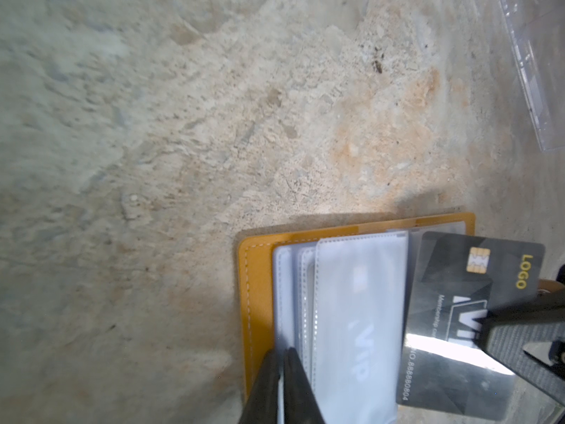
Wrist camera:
| wrist-cam end effector alignment to the black Vip credit card | right: 9.7 cm, up: 1.3 cm |
| distance camera to the black Vip credit card | 11.7 cm |
